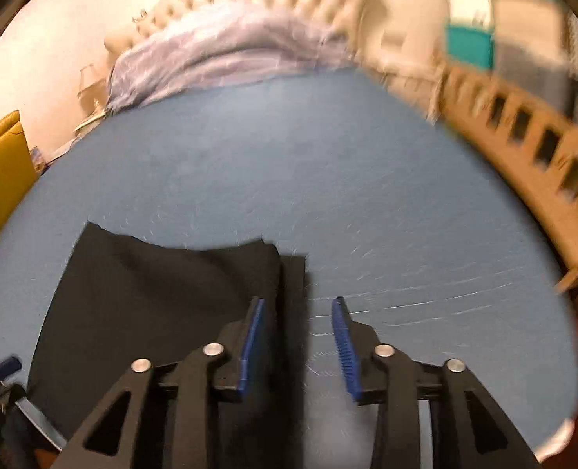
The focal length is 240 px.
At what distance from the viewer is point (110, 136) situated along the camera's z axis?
0.733 m

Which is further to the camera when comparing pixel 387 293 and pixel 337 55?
pixel 337 55

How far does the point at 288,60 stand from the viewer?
0.961 m

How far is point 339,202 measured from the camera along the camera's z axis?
0.297m

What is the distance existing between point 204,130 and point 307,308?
511mm

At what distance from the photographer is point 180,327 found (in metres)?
0.166

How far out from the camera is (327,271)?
0.750 ft

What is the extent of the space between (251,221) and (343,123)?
1.121 feet

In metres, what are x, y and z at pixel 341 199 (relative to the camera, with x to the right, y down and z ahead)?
(0.067, -0.046, 0.302)

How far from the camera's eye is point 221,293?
0.582ft

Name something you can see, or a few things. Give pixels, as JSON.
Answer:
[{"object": "wooden rail", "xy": [537, 157]}]

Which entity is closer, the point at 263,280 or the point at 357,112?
the point at 263,280

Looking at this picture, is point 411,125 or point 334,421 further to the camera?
point 411,125

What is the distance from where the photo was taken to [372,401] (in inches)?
2.30

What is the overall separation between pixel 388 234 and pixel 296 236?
104mm

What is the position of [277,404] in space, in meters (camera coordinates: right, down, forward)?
(-0.008, 0.110, 0.128)

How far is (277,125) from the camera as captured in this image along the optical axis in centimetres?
49.5
